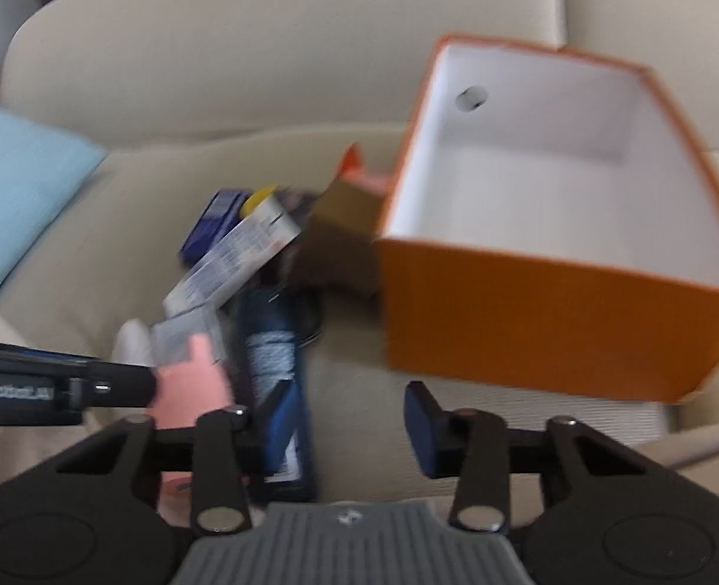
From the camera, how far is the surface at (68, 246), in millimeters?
Depth: 454 mm.
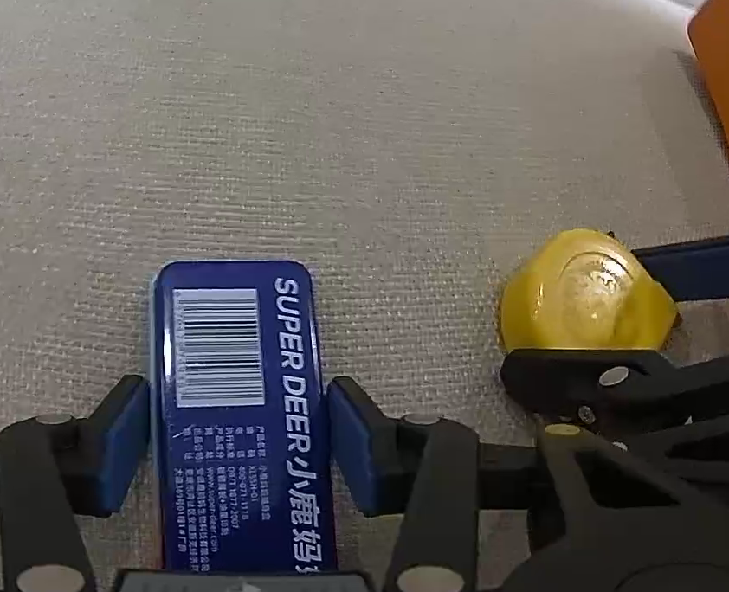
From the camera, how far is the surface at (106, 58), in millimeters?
Depth: 172 mm.
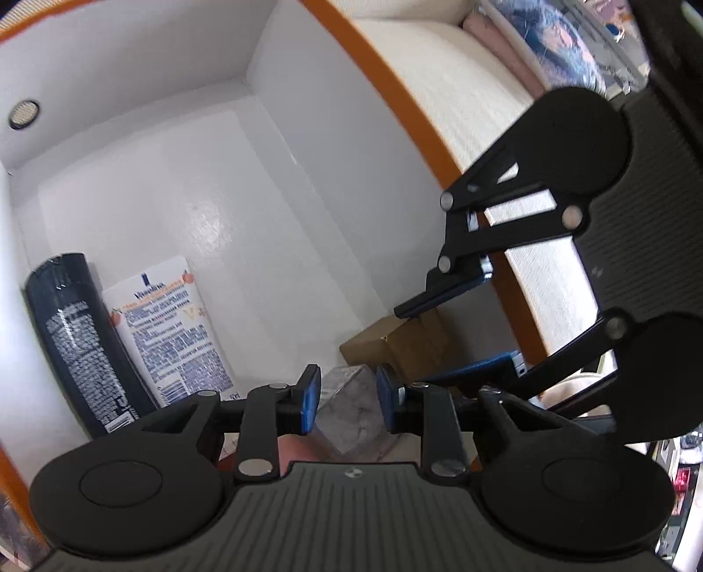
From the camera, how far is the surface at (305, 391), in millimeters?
Depth: 105 mm.
